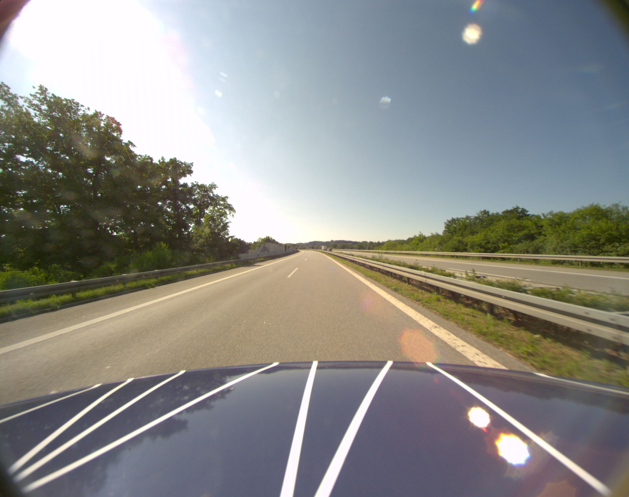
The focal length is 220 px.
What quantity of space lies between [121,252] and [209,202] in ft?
72.4

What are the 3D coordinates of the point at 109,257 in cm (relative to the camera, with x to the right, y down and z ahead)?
(-2803, 90, 3000)

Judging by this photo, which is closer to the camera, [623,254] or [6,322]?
[6,322]

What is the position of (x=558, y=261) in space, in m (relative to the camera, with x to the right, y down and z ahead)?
(16.21, 0.72, 14.76)

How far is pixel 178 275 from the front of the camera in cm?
1364

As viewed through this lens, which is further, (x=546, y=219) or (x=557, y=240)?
(x=546, y=219)

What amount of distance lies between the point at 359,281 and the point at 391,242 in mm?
55984

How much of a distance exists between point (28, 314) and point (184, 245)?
4301cm

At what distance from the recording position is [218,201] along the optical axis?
52074 millimetres

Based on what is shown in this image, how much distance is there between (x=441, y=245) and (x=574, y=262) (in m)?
23.7

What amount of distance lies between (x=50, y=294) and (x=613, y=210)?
31.3 metres

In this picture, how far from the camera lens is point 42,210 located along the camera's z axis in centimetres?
2386

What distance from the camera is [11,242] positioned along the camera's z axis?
69.8 ft

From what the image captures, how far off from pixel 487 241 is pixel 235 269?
2749cm

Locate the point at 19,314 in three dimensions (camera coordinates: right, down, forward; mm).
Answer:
(-8060, 1715, 6009)

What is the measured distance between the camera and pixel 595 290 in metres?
8.22

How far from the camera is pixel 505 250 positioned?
22.9 m

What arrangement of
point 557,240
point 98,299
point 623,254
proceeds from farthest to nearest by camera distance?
point 557,240, point 623,254, point 98,299

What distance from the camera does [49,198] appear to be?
87.2 ft

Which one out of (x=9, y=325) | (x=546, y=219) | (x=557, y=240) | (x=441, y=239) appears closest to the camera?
(x=9, y=325)

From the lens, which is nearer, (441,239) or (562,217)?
(562,217)

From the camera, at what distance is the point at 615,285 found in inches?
351

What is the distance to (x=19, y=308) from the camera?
6749mm
